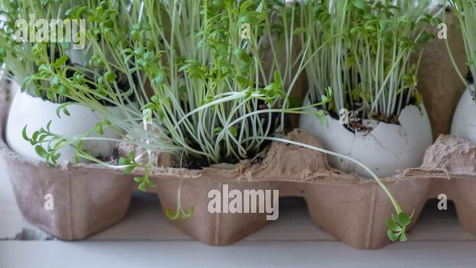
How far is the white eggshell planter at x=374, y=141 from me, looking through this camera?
40.0 cm
